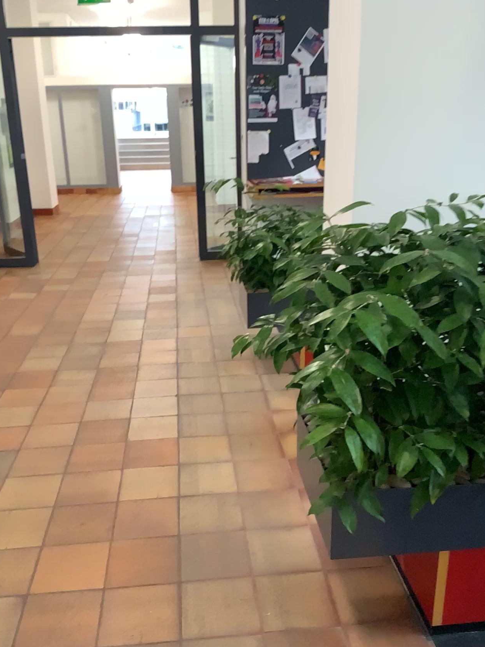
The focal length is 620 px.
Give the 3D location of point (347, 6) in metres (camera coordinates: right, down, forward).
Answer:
(0.39, -1.20, 2.33)

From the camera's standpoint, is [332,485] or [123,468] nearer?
[332,485]

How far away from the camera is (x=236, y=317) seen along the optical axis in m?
4.35

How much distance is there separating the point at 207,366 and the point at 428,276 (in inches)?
96.1

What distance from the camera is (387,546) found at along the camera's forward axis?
68.5 inches

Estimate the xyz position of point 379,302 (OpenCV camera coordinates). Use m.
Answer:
(0.31, -0.05, 1.42)

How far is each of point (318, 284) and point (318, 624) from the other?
106 cm

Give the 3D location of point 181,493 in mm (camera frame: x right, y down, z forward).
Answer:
(-254, 713, 2598)

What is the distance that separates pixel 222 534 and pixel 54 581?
0.62m

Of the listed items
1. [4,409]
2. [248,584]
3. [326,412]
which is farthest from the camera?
[4,409]

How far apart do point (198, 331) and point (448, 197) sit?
113 inches

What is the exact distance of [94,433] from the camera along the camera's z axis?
3098 millimetres

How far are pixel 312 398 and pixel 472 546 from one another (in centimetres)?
71

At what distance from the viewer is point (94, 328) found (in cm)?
461

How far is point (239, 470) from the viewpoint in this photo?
276 cm

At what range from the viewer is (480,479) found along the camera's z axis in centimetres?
172

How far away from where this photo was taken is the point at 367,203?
7.57 feet

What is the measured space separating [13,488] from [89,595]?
793 millimetres

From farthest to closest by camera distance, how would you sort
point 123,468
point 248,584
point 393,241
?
1. point 123,468
2. point 248,584
3. point 393,241

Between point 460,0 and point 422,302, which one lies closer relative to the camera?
point 422,302

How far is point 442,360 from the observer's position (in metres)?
1.50

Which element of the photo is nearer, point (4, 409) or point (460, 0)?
point (460, 0)

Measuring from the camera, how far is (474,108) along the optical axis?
7.86 ft
